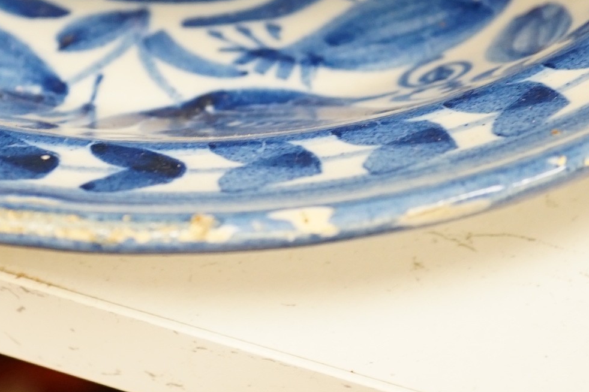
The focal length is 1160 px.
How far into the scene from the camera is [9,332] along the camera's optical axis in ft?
0.86

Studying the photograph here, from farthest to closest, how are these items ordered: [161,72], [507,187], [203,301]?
[161,72], [203,301], [507,187]

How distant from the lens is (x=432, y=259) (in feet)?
0.86

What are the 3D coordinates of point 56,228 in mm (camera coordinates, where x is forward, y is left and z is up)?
(207, 43, -6)

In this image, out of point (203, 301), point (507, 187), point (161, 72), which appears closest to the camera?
point (507, 187)

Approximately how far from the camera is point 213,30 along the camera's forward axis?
31 centimetres

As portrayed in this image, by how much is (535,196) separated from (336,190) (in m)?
0.04

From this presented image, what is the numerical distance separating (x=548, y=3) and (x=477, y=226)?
0.07m

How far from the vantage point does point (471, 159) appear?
221 millimetres

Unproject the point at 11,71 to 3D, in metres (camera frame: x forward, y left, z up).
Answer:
(0.29, 0.07, 0.03)

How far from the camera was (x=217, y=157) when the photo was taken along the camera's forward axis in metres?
0.23

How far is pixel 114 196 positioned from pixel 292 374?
6 centimetres

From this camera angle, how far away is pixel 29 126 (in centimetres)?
26

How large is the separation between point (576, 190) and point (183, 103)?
10 centimetres

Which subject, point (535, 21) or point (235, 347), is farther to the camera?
point (535, 21)

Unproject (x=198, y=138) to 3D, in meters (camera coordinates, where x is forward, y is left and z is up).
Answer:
(0.26, 0.02, 0.01)

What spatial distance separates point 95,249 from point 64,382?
40 centimetres

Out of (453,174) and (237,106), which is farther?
(237,106)

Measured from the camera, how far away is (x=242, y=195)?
217 mm

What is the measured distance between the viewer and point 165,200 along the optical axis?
0.71ft

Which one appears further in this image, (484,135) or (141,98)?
(141,98)

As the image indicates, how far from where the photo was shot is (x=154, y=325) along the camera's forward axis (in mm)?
248

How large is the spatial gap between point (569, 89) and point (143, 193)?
0.09m
